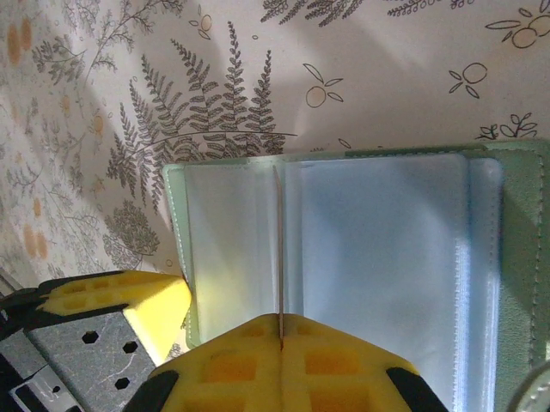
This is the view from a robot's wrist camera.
Q1. Need to know the nearer one: the pockets near (x=378, y=257) or the credit card near (x=279, y=250).
A1. the pockets

Q2. Give me the depth of the surface at (x=524, y=147). No need to be exact.
A2. 88 millimeters

Q3. Need depth of the surface at (x=255, y=207) from the camera. No need to be exact.
A3. 138 millimeters

Q4. Which of the surface at (x=0, y=155) and the surface at (x=90, y=67) is the camera farther from?
A4. the surface at (x=0, y=155)

Q5. Estimate how far from the lens the surface at (x=308, y=215) is. No need to be exact.
A5. 117 millimeters

Q6. Find out if the surface at (x=308, y=157) is farther than 73 millimeters from the camera
Write 1 for yes and 0 for no.
A6. 1

Q7. i need the depth for the surface at (x=357, y=361)
No need to be exact.
A7. 67 millimeters

Q8. Determine the distance from the pockets near (x=378, y=257) to the credit card near (x=279, y=250). No need to be exact.
A8. 39 millimeters

